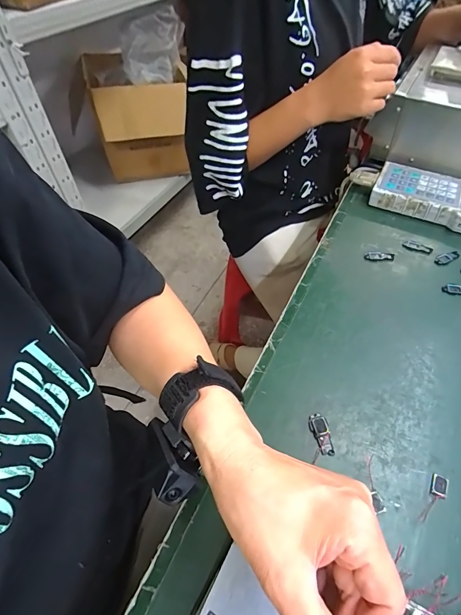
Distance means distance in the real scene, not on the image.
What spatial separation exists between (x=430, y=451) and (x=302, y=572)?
0.638ft

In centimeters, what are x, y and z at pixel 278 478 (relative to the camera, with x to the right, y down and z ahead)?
(2.8, 9.6, 18.4)

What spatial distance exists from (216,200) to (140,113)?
2.531ft

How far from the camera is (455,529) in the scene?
24.5 centimetres

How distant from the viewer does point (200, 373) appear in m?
0.247

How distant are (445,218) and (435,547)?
1.390 feet

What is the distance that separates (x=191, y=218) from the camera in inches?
66.43

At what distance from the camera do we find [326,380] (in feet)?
1.114

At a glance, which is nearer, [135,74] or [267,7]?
[267,7]

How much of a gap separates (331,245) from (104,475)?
1.253ft

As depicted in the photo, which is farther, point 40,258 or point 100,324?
point 100,324

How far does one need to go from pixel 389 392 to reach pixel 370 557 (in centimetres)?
19.9

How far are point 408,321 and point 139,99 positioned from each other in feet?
4.029

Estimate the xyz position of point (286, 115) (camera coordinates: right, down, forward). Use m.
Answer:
(0.092, -0.295, 0.562)

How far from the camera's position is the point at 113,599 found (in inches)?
12.82

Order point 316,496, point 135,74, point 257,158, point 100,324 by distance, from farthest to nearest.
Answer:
point 135,74
point 257,158
point 100,324
point 316,496

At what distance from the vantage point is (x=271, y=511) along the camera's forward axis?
0.565ft

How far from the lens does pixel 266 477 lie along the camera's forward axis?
185mm

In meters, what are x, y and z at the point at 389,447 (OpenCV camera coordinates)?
(0.146, 0.129, 0.293)

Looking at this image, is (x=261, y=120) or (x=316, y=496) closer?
(x=316, y=496)

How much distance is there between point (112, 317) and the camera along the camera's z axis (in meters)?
0.311

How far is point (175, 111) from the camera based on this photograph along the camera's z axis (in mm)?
1248

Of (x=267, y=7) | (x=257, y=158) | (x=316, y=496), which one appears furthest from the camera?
(x=257, y=158)
